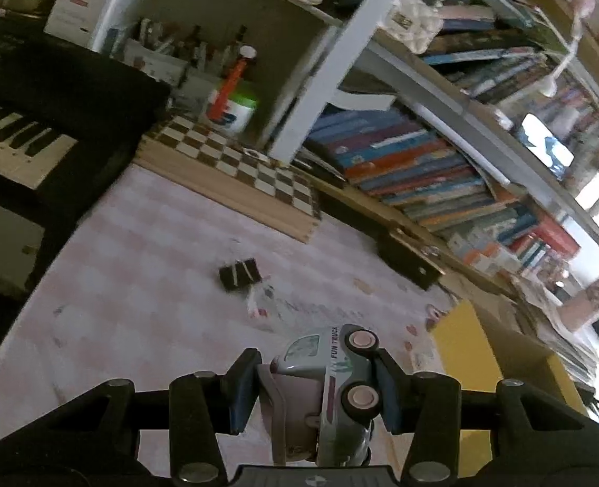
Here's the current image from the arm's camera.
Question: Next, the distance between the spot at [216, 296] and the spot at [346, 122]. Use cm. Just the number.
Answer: 47.4

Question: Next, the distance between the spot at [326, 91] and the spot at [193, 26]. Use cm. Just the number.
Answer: 38.9

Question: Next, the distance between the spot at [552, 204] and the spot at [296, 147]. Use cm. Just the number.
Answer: 93.1

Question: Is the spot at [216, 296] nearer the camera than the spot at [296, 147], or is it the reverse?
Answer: spot at [216, 296]

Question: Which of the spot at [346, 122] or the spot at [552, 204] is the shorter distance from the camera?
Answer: spot at [346, 122]

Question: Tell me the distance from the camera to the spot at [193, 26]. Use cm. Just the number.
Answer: 75.8

